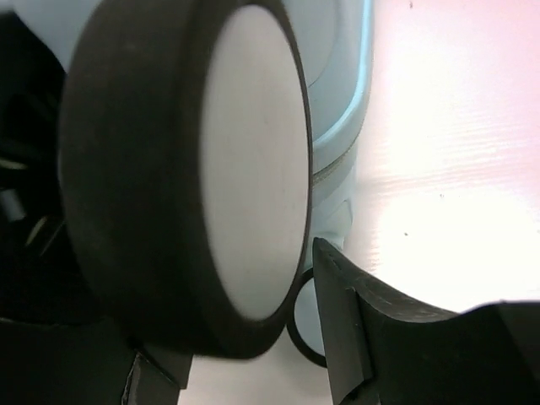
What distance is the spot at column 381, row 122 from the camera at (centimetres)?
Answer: The z-distance from the camera to the spot at column 381, row 122 is 27.4 centimetres.
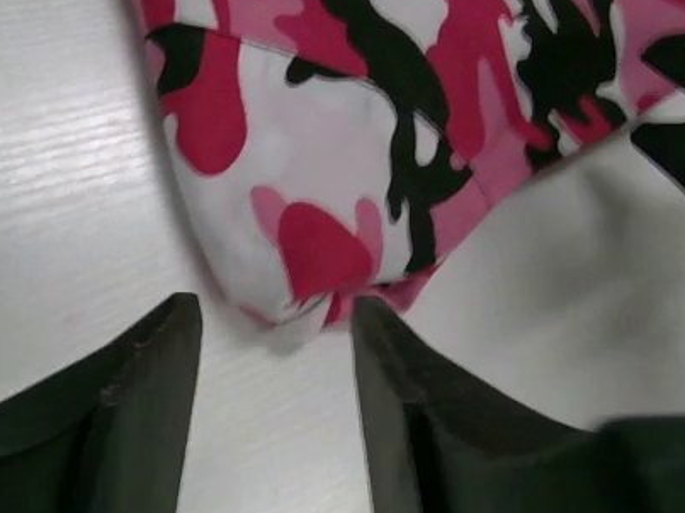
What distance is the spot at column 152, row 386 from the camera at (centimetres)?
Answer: The z-distance from the camera to the spot at column 152, row 386 is 9.8 centimetres.
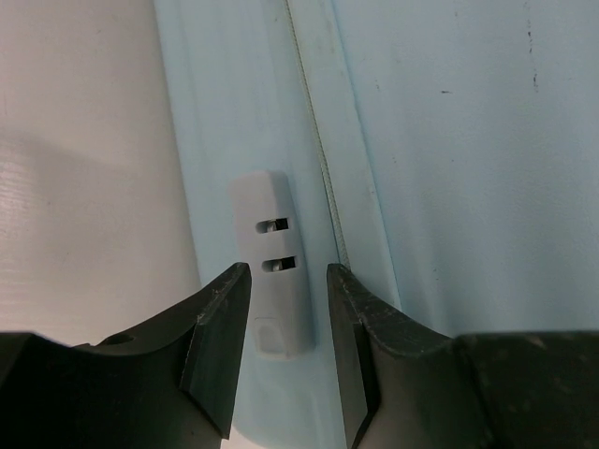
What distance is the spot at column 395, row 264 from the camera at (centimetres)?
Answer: The z-distance from the camera to the spot at column 395, row 264 is 13.4 centimetres.
